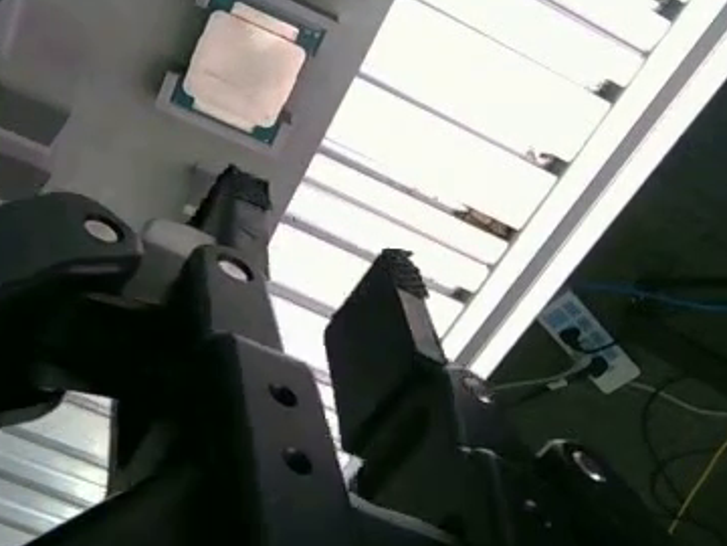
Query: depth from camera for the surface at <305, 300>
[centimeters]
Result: Maybe 41.5 centimeters.
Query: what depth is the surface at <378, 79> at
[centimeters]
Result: Its depth is about 35.9 centimeters.
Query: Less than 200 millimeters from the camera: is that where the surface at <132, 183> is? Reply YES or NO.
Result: NO
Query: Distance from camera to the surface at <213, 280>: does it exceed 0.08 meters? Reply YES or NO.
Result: YES
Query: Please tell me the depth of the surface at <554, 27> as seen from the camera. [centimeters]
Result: The camera is 35.6 centimeters from the surface at <554, 27>.
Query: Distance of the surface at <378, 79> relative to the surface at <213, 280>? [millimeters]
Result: It comes to 266 millimeters.
